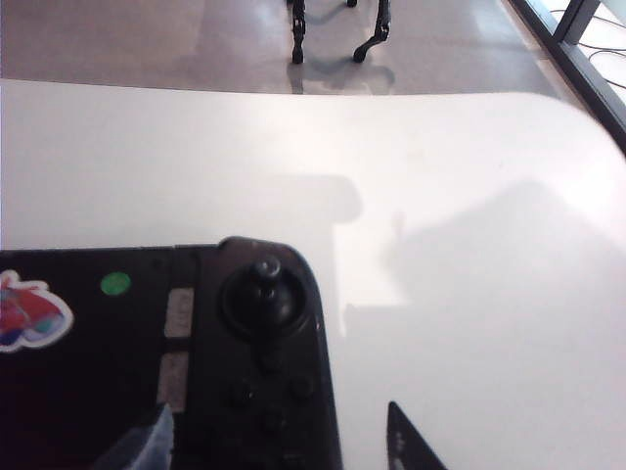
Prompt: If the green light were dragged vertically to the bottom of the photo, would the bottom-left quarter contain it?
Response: Yes.

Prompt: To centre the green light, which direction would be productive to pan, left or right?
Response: Left.

